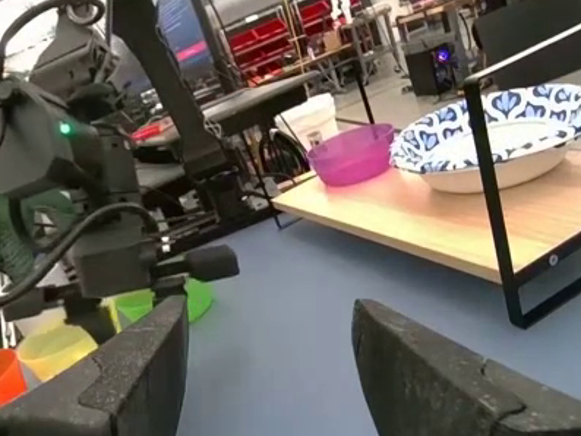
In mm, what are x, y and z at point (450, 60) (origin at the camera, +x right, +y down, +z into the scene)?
(1245, -1247, 3995)

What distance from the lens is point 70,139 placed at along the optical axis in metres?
0.30

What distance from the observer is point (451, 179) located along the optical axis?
47.4 cm

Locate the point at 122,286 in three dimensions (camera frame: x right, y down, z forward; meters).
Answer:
(-0.123, 0.050, 0.332)

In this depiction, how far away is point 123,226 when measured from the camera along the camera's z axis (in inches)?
13.60

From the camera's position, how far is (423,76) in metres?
4.09

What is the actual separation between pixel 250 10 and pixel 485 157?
14.323 feet

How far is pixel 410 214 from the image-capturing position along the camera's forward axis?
484mm

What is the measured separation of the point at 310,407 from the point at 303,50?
14.358ft

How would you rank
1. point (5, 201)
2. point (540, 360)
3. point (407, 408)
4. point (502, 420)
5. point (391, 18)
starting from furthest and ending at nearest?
point (391, 18) → point (5, 201) → point (540, 360) → point (407, 408) → point (502, 420)

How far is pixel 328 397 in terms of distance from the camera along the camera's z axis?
0.34 metres

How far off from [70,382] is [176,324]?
0.089 feet

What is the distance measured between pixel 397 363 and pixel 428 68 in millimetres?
4278

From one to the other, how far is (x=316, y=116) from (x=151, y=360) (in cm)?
260.5

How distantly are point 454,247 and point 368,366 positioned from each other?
1.057 ft

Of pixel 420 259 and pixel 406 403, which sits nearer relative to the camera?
pixel 406 403

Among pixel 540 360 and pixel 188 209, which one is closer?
pixel 540 360

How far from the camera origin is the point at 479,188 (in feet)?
1.54

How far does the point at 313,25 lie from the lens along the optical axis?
4354 mm

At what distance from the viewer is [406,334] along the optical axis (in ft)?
0.28

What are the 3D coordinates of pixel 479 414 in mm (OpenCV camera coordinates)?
(23, 25, 62)

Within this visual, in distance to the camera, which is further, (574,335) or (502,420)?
(574,335)

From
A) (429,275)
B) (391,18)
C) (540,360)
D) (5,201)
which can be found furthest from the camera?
(391,18)
